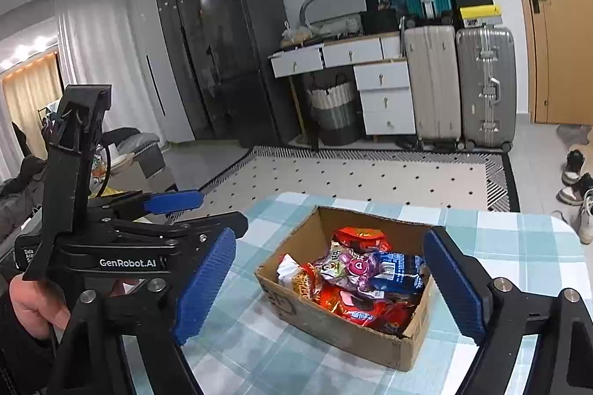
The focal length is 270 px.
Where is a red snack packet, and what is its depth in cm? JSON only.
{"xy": [364, 240], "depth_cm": 31.0}
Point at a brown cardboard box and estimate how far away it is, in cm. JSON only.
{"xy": [308, 242], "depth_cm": 38.4}
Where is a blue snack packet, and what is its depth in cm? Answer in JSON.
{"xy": [401, 272], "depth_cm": 26.4}
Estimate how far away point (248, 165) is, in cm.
198.4
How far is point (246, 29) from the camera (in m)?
1.747
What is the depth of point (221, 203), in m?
1.551
